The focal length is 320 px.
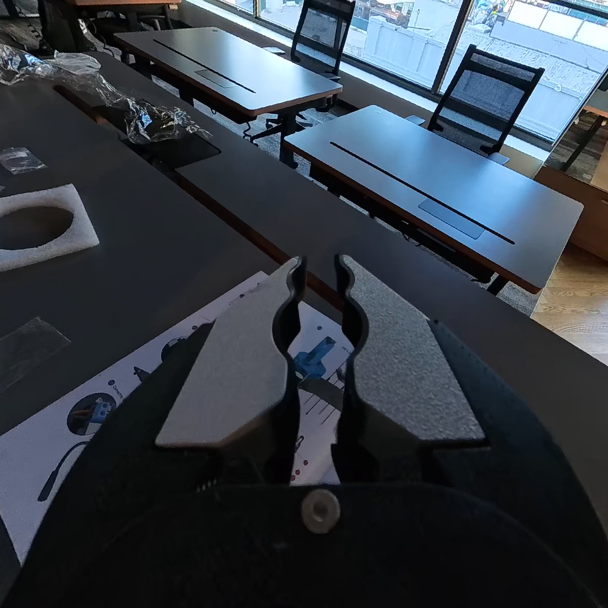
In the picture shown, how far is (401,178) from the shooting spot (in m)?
1.343

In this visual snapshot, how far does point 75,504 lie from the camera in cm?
6.0

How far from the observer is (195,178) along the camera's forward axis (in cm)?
51.1

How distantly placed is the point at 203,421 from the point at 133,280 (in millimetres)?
355

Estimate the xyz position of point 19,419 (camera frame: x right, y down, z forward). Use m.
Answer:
(-0.226, 0.092, 0.284)

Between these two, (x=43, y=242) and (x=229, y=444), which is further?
(x=43, y=242)

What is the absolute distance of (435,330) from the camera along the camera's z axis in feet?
0.295

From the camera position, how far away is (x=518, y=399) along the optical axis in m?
0.070

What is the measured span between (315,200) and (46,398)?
40.3 centimetres

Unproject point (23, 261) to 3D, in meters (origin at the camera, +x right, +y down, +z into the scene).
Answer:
(-0.300, -0.048, 0.372)

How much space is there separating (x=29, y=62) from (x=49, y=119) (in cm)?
18.1

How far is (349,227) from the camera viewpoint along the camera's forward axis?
18.84 inches

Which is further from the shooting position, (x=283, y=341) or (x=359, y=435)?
(x=283, y=341)

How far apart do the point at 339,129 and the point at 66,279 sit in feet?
5.011

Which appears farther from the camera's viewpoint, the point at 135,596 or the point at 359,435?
the point at 359,435

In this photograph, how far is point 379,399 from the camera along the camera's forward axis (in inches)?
2.86

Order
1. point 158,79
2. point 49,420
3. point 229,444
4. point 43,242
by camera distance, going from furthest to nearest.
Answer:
point 158,79 → point 43,242 → point 49,420 → point 229,444

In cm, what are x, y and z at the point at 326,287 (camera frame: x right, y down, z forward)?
(3.2, -2.2, 40.5)

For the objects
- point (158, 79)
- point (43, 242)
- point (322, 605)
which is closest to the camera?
point (322, 605)

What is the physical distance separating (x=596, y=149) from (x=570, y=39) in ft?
3.169

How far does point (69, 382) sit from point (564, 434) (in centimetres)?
47.2

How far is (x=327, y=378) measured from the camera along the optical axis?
317 millimetres

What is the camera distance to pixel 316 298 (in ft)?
1.277
